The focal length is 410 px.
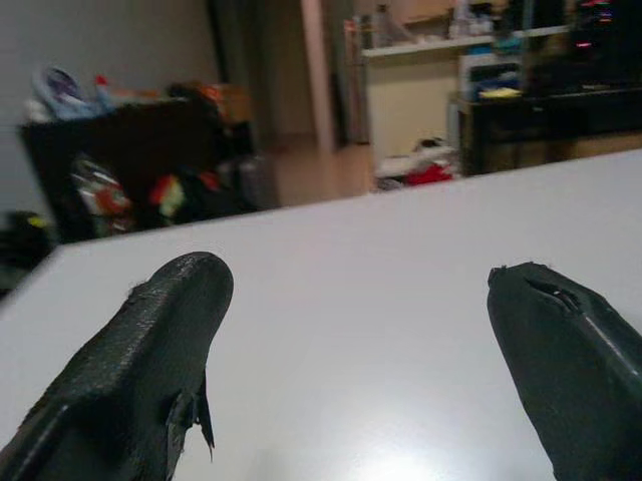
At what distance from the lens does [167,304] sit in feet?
0.234

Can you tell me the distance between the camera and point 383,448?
0.834 ft

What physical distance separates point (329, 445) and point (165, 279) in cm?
22.0

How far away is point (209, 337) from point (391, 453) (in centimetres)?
20.5

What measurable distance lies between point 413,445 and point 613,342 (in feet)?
0.716

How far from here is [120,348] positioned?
63mm

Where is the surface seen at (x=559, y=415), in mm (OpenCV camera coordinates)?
(43, 32, 75)

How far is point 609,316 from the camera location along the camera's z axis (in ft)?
0.226

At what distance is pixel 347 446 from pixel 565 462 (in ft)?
0.677

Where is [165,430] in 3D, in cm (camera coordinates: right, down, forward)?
(-2.6, 3.1, 6.7)

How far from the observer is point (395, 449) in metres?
0.253

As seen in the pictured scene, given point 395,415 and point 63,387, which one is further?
point 395,415

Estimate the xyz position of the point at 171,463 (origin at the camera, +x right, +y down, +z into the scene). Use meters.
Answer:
(-0.027, 0.038, 0.070)

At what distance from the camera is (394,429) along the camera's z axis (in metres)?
0.265

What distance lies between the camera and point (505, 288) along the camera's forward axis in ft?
0.299

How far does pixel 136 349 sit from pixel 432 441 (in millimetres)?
240

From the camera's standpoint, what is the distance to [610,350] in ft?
0.212

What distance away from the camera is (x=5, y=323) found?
437 millimetres
